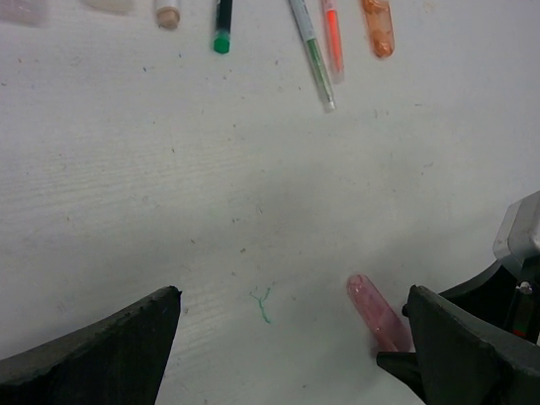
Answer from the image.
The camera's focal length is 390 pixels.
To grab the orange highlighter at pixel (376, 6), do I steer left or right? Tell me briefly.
Right for the orange highlighter at pixel (376, 6).

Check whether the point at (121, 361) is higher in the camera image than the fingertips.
No.

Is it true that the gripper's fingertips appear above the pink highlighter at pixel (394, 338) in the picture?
Yes.

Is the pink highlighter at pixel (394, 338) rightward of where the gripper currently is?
Yes.

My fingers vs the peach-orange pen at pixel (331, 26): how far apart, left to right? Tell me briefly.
Roughly 0.019 m to the right for the peach-orange pen at pixel (331, 26).

